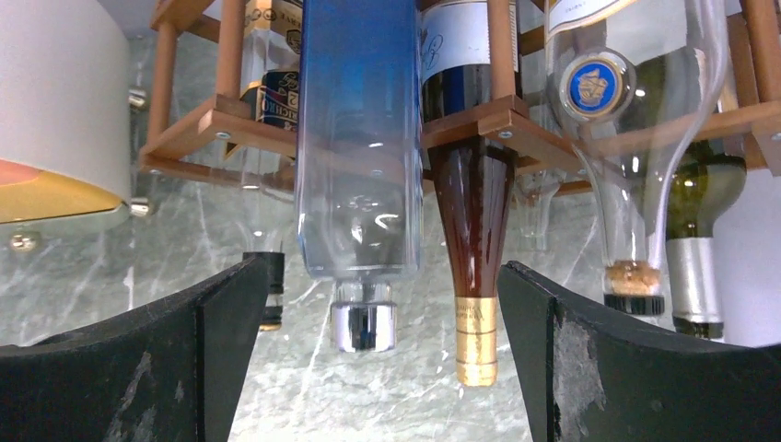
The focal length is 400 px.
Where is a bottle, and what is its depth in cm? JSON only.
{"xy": [359, 191], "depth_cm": 19.0}
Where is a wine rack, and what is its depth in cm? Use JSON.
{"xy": [218, 120], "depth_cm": 20.6}
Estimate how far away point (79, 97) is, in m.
0.298
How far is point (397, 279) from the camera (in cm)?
19.5
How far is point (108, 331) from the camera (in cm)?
7.9
